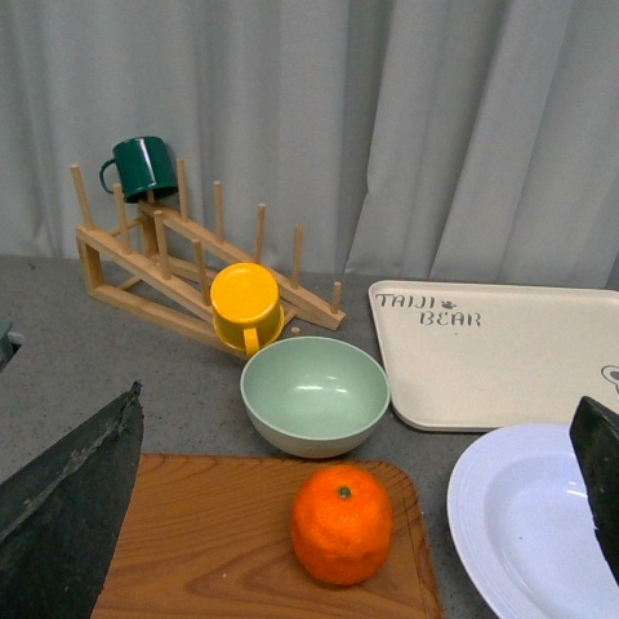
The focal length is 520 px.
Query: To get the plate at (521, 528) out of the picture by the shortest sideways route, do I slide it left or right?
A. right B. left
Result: A
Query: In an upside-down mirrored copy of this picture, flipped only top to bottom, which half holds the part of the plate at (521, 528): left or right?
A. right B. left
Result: A
